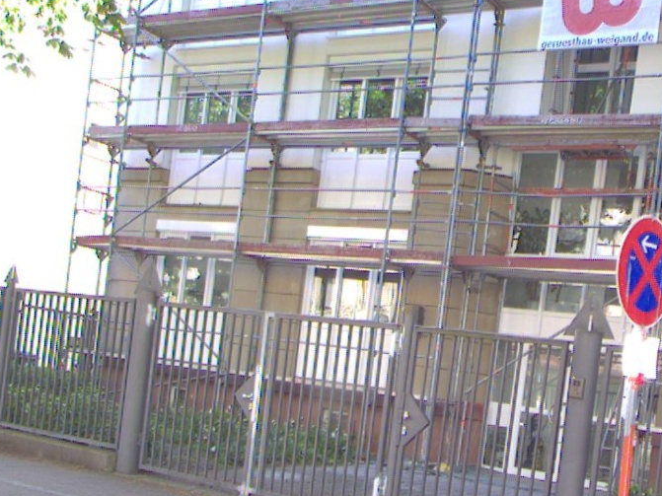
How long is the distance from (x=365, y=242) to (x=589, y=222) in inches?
154

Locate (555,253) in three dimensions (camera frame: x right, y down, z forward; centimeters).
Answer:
(368, 7, 1570)

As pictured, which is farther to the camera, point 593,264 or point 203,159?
point 203,159

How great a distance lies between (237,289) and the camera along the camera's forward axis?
733 inches

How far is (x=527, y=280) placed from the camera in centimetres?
1543

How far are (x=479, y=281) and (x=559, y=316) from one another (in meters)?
1.45

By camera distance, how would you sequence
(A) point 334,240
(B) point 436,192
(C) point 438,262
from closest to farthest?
1. (C) point 438,262
2. (B) point 436,192
3. (A) point 334,240

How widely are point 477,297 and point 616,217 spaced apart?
287 centimetres

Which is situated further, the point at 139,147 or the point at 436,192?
the point at 139,147

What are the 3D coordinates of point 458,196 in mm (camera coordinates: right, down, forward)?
(1946, -738, 14841)

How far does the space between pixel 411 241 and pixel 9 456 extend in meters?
6.96

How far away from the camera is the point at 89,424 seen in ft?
40.3

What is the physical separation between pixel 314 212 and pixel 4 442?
722 cm

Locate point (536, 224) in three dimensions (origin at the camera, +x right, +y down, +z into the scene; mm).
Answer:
(3590, -405, 16859)

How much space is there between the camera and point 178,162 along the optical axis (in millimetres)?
20353

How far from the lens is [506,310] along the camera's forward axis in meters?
15.9

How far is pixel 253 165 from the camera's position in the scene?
18.8 meters

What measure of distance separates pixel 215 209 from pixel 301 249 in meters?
3.32

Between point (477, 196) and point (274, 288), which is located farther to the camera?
point (274, 288)

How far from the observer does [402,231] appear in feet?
54.7

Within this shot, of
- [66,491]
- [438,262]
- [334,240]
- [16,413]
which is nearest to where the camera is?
[66,491]

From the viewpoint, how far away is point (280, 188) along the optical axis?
1837 centimetres

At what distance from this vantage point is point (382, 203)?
17.2 meters
